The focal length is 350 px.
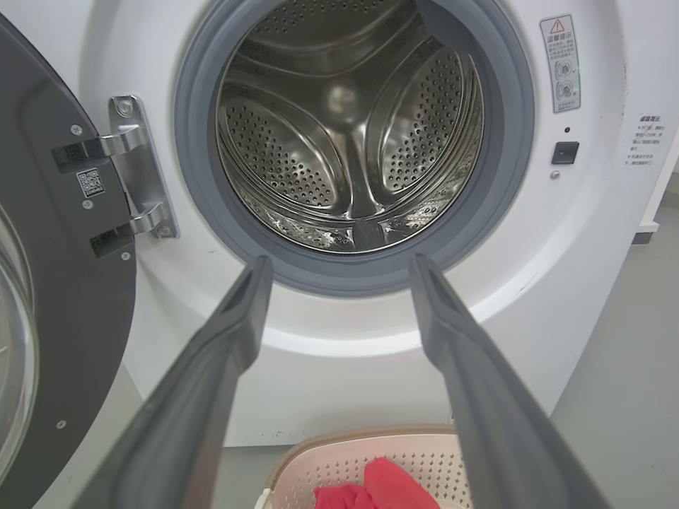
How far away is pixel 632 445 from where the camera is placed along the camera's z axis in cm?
54.5

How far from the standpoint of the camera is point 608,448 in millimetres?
546

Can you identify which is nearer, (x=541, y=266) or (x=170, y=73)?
(x=170, y=73)

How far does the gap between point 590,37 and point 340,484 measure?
1.894 ft

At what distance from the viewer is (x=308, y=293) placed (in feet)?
1.385

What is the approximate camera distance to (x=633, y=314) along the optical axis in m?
0.804

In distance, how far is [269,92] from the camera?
656 millimetres

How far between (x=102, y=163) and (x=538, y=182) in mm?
404

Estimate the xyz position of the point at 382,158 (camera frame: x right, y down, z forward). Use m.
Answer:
(0.089, -0.204, 0.729)

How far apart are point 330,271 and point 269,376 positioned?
17.0cm

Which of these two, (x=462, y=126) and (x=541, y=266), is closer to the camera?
(x=541, y=266)

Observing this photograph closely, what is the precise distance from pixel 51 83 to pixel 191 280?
228 millimetres

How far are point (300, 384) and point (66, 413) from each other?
26.0 centimetres

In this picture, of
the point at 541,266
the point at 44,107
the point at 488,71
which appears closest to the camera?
the point at 44,107

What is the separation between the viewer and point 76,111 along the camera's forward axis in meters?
0.254

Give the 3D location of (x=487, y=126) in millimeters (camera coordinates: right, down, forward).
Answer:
(152, -131, 349)

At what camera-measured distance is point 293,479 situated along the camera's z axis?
43.0 centimetres

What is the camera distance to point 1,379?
248mm

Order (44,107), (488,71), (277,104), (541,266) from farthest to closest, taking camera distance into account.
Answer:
(277,104) > (541,266) > (488,71) > (44,107)

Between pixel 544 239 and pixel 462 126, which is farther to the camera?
pixel 462 126

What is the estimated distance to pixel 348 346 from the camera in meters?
0.455

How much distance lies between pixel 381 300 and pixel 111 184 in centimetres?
30.4

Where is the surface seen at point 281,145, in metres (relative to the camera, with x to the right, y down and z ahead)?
(-0.123, -0.226, 0.720)
